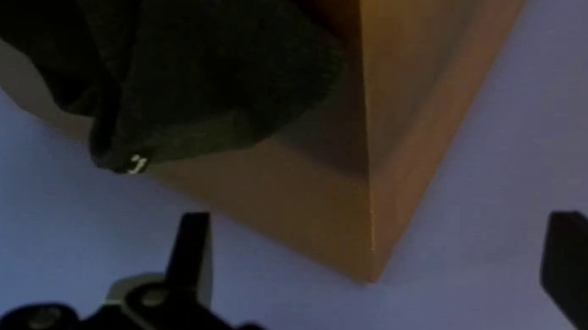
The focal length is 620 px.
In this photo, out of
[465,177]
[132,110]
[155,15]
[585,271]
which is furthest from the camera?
[465,177]

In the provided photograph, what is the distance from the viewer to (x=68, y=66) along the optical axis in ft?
0.78

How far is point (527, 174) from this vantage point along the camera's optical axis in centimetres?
47.4

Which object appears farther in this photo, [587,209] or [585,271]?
[587,209]

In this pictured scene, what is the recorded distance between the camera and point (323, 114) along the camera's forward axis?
0.874 feet

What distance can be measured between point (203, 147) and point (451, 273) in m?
0.25

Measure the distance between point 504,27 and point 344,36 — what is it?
32.6 centimetres

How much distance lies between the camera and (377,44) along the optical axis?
0.739ft

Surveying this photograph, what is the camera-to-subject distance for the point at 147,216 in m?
0.49

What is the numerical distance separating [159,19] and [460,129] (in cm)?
35.1

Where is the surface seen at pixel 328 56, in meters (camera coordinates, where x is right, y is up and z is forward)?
(0.011, 0.036, 0.207)

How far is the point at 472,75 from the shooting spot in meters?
0.44

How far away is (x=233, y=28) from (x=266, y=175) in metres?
0.17

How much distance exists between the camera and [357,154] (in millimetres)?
281

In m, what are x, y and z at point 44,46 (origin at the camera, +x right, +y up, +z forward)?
(-0.096, 0.046, 0.233)

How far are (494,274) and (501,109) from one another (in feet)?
0.45

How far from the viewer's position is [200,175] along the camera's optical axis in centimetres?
42.5

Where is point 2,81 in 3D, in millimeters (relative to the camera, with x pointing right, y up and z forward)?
(-242, 70, 501)

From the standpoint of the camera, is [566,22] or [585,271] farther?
[566,22]

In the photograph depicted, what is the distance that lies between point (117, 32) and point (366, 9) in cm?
8.1

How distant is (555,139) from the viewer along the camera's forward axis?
0.49 meters

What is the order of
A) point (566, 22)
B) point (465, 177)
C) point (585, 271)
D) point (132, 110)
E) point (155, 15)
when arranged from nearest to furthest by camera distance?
1. point (585, 271)
2. point (155, 15)
3. point (132, 110)
4. point (465, 177)
5. point (566, 22)

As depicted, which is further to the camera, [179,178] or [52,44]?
[179,178]
